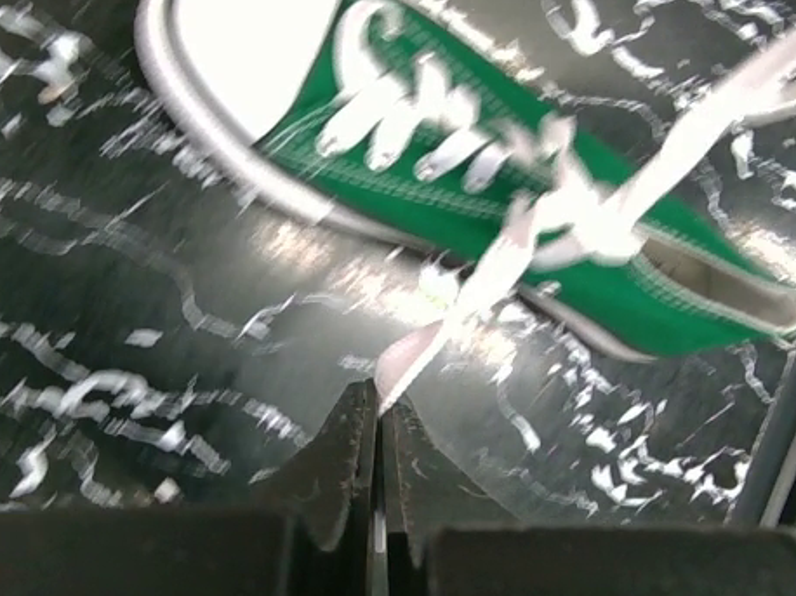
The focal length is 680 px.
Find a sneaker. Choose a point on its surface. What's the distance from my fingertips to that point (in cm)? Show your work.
Where the fingertips would meet: pixel (384, 403), depth: about 14.9 cm
Sneaker: pixel (296, 61), depth: about 22.4 cm
Forward = object depth - fingertip depth = 22.4 - 14.9 = 7.5 cm
Right of the fingertips: about -3.0 cm
Down from the fingertips: about -10.3 cm
Straight-line distance = sqrt(forward^2 + right^2 + down^2) = sqrt(7.5^2 + (-3.0)^2 + (-10.3)^2) = 13.1 cm
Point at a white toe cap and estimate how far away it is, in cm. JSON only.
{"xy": [254, 9], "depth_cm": 22.1}
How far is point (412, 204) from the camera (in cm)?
24.2
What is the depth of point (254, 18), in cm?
22.1
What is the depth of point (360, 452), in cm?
10.1
